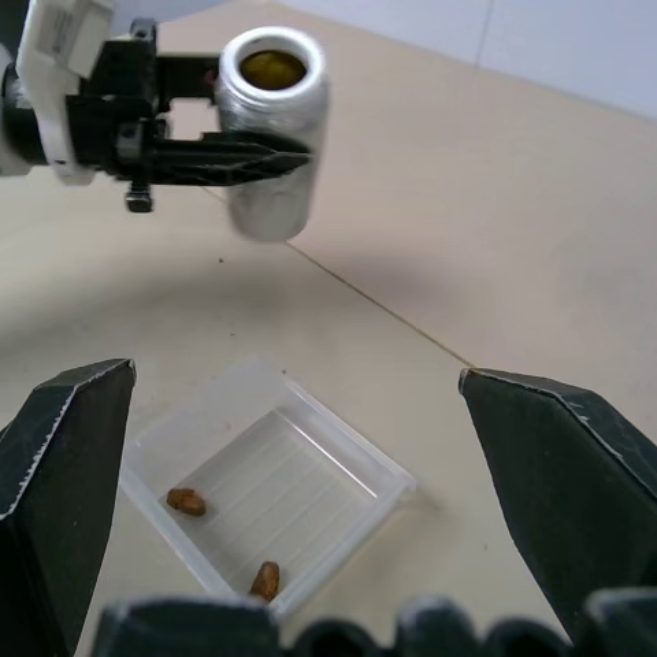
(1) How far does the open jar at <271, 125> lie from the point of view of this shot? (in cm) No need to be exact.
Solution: 23 centimetres.
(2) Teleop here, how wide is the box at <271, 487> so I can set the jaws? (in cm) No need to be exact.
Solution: 12 centimetres.
